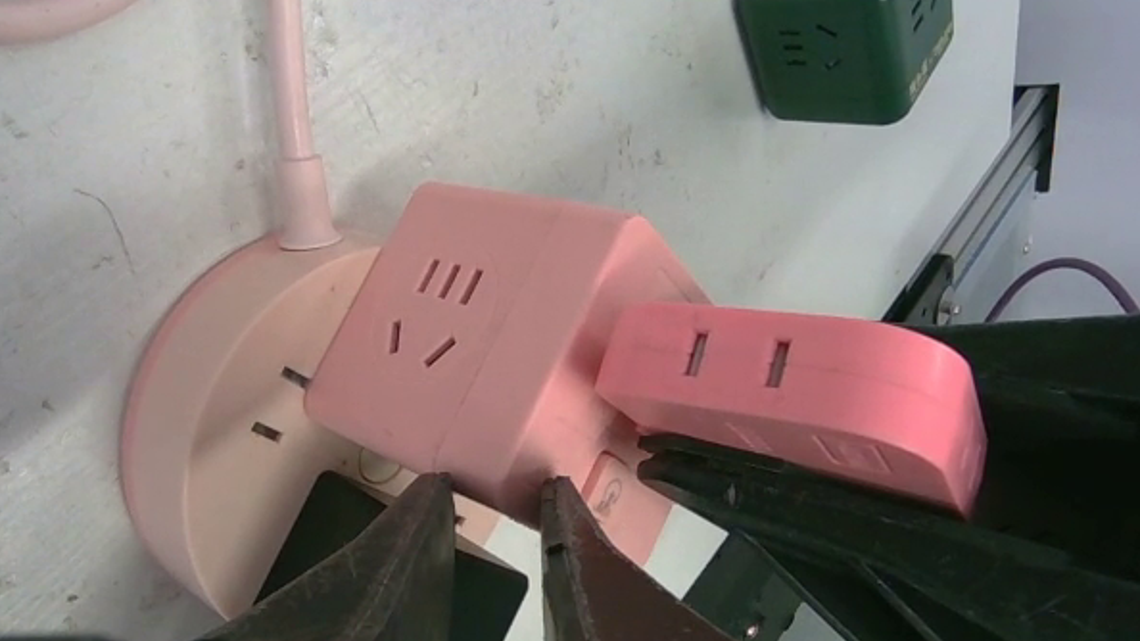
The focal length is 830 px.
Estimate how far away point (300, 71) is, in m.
0.18
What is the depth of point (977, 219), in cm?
59.9
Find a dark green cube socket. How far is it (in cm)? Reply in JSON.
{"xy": [845, 12], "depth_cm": 28.0}
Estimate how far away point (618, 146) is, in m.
0.28
